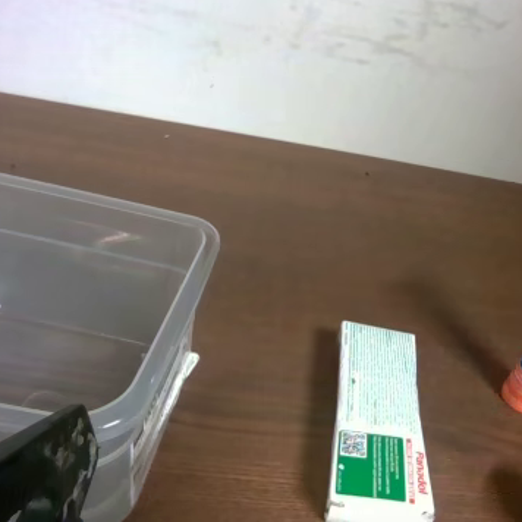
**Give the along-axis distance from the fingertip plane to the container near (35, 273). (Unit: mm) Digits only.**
168

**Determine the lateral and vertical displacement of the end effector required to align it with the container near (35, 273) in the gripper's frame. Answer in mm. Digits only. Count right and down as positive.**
-165, 50

